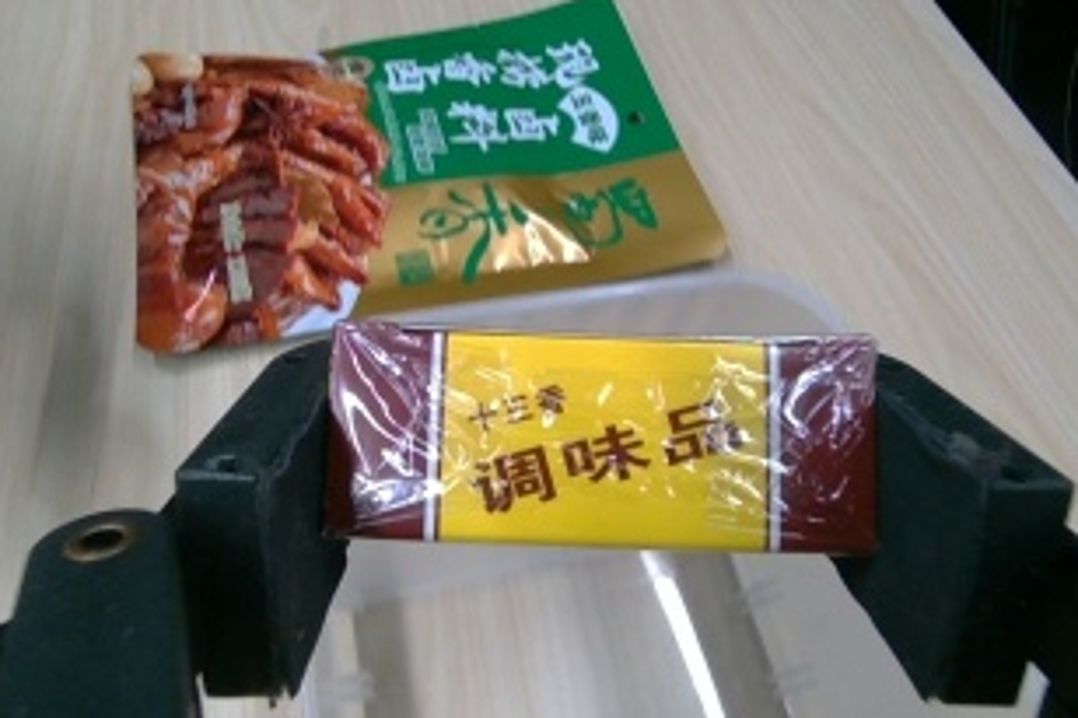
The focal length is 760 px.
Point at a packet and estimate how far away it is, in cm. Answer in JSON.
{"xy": [421, 169], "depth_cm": 31.6}
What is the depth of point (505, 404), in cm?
8.0
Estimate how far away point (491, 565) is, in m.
0.244
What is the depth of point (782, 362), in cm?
8.1
